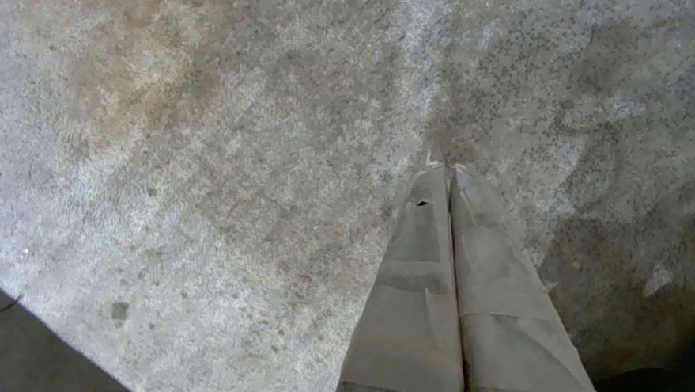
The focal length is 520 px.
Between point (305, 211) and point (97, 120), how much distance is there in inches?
8.79

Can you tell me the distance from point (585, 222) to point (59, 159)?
532 mm

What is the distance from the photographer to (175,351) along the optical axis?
0.56 m

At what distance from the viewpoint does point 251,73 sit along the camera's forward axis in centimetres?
50.3

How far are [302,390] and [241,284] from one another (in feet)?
0.44

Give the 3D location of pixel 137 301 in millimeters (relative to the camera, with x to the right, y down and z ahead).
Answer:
(-220, 112, 560)

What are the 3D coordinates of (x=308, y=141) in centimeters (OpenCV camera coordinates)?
(-3.7, -5.3, 50.7)

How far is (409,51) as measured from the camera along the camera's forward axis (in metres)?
0.48

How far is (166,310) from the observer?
557 millimetres

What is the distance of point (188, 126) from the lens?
0.52 meters

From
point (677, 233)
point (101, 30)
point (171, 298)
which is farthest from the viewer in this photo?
point (171, 298)

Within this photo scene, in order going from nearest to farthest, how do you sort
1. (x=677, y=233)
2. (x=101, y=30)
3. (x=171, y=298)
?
(x=677, y=233), (x=101, y=30), (x=171, y=298)

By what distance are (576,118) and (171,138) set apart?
39.5 centimetres

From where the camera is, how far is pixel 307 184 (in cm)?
51.5

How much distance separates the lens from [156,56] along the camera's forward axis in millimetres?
512

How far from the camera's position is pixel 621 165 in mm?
473

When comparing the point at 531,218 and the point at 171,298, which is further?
the point at 171,298

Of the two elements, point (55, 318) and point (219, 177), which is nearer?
point (219, 177)

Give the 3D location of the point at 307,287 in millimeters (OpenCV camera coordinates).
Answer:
(-40, 96, 533)

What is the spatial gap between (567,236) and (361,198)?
21.0 centimetres

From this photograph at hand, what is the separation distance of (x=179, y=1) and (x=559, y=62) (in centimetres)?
36.1

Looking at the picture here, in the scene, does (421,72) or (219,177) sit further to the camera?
(219,177)

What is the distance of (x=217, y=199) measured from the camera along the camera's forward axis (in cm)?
52.9
